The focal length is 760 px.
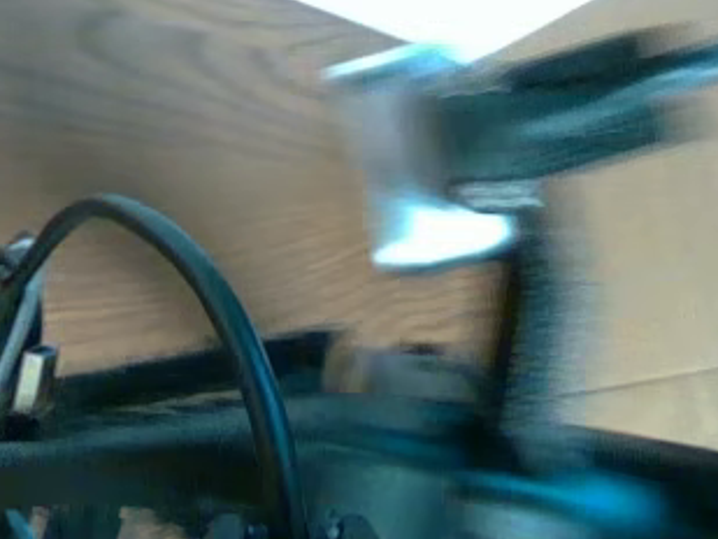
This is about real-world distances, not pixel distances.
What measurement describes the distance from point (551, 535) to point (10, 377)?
0.13m

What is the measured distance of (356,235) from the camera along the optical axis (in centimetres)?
65.7

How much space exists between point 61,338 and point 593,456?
332 millimetres

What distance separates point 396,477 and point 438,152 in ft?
0.18

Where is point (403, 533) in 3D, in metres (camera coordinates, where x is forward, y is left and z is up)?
(0.118, -0.007, -0.041)

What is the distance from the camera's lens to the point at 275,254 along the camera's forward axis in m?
0.56

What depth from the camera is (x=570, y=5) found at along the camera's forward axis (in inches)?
33.58

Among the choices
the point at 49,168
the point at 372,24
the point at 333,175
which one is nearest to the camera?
the point at 49,168

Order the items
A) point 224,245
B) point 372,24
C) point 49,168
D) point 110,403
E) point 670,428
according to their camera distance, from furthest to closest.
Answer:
point 670,428 > point 372,24 > point 224,245 > point 49,168 > point 110,403

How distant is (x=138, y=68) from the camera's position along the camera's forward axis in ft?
1.65

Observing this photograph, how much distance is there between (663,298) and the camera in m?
0.82

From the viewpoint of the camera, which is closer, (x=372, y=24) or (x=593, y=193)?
(x=372, y=24)

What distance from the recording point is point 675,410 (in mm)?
814

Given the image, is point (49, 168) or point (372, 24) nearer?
point (49, 168)

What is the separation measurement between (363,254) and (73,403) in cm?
48.8

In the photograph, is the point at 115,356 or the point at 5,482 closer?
the point at 5,482

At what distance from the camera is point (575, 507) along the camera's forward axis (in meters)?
0.13

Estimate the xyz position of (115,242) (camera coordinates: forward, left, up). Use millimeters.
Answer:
(448, 149, 16)

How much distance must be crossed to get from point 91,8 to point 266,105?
0.528ft

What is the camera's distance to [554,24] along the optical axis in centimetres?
88.0

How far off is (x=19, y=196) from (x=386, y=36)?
19.51 inches

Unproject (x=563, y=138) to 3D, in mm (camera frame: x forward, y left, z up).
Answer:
(134, -35, 22)

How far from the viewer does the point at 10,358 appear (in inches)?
7.26
